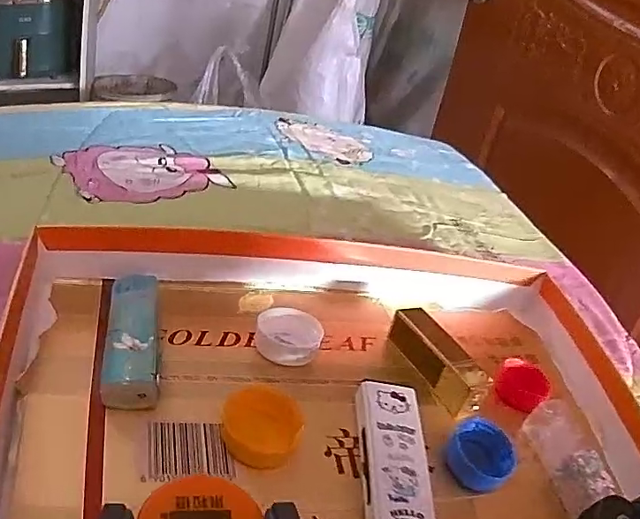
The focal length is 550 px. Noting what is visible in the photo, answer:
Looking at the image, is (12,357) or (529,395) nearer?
(12,357)

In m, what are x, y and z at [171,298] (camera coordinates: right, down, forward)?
(-0.073, 0.019, 0.260)

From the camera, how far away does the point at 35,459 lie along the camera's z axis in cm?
16.1

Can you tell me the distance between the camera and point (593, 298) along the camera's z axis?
40.8 centimetres

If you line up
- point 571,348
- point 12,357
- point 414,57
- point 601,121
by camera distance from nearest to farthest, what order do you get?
point 12,357 → point 571,348 → point 601,121 → point 414,57

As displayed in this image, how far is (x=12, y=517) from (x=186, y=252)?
154 millimetres

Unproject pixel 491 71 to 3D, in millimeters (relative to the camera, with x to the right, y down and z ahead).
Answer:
(321, -349, 919)

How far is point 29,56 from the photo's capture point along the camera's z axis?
54.45 inches

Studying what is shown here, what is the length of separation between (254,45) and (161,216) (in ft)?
5.830

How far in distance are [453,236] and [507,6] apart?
26.55 inches

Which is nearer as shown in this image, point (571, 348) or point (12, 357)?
point (12, 357)

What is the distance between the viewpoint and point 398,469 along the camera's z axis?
19.0 centimetres

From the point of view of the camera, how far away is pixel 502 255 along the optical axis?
1.368ft

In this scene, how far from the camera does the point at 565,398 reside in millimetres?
277

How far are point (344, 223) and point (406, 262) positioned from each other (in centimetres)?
8.8

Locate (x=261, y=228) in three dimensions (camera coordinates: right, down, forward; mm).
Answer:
(-37, -20, 346)

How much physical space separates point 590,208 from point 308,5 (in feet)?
3.408

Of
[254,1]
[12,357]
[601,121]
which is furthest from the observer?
[254,1]

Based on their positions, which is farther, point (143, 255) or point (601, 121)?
point (601, 121)

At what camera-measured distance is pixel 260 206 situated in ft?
1.213

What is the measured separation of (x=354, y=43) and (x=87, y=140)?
1.052m

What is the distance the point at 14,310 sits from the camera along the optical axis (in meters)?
0.190

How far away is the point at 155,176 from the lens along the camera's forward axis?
38.0 cm
